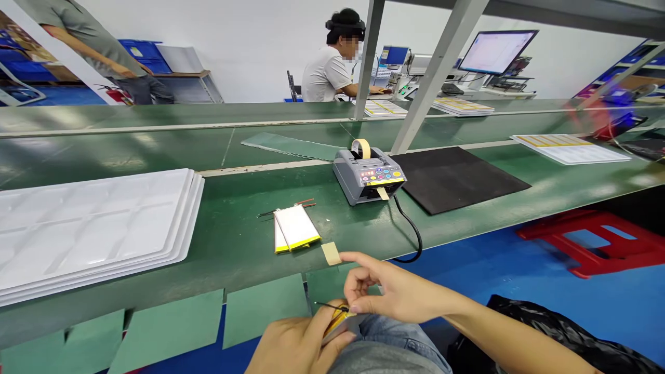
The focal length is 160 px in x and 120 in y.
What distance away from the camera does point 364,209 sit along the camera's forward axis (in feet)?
1.429

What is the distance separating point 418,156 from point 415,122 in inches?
6.89

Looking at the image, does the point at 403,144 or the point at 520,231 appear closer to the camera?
the point at 403,144

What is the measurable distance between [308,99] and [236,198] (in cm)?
128.8

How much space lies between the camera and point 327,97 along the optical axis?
1.257 meters

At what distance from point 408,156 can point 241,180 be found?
23.24 inches

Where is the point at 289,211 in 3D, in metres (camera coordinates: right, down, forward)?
(-0.114, 0.076, 0.370)

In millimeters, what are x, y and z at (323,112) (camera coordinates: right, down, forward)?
(-140, -813, 1360)

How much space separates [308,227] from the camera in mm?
343

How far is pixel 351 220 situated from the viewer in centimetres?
40.4

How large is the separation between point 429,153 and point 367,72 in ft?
1.776

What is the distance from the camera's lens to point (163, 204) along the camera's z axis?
0.341 metres

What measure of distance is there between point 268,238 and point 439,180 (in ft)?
1.777

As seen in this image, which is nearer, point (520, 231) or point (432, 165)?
point (432, 165)

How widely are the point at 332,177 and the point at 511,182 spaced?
2.020 ft

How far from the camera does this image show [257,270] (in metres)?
0.301

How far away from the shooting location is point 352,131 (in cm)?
96.7

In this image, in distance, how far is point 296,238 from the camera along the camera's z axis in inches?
12.63

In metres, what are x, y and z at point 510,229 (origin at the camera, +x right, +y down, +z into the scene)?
(1.507, 0.512, 1.434)

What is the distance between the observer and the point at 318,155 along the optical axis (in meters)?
0.626
